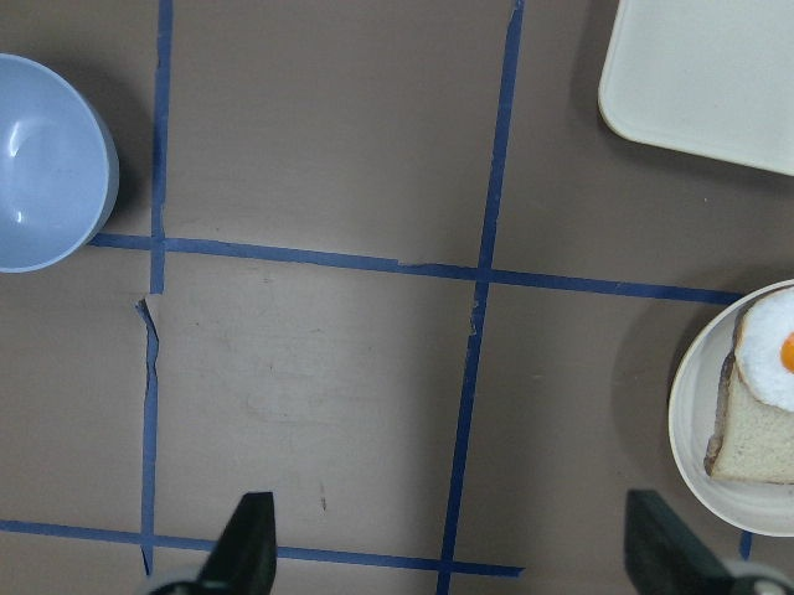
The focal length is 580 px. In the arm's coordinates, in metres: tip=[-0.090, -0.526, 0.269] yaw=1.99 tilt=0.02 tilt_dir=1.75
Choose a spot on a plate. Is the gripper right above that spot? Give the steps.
Plate: at (753, 507)
Where the gripper would land: (413, 333)
Error right in the image ≈ 0.261 m
Error up in the image ≈ -0.141 m
Image right, in the arm's axes = (cos(yaw), sin(yaw)) = (cos(1.99), sin(1.99)) = (-0.407, 0.913)
Image up, in the arm's axes = (-sin(yaw), cos(yaw)) = (-0.913, -0.407)
Move = error right · image right + error up · image up = 0.261 · (-0.407, 0.913) + (-0.141) · (-0.913, -0.407) = (0.023, 0.296) m
New position = tip + move = (-0.090, -0.526) + (0.023, 0.296) = (-0.067, -0.230) m
Length of the move = √(0.023² + 0.296²) = 0.297 m
Lined up (within 0.02 m)? 0.297 ≥ 0.02, so no
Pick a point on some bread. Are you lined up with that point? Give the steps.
Bread: at (751, 445)
Where the gripper would land: (413, 333)
Error right in the image ≈ 0.251 m
Error up in the image ≈ -0.088 m
Image right, in the arm's axes = (cos(yaw), sin(yaw)) = (cos(1.99), sin(1.99)) = (-0.407, 0.913)
Image up, in the arm's axes = (-sin(yaw), cos(yaw)) = (-0.913, -0.407)
Move = error right · image right + error up · image up = 0.251 · (-0.407, 0.913) + (-0.088) · (-0.913, -0.407) = (-0.022, 0.265) m
New position = tip + move = (-0.090, -0.526) + (-0.022, 0.265) = (-0.112, -0.261) m
Length of the move = √((-0.022)² + 0.265²) = 0.266 m
Lined up (within 0.02 m)? 0.266 ≥ 0.02, so no
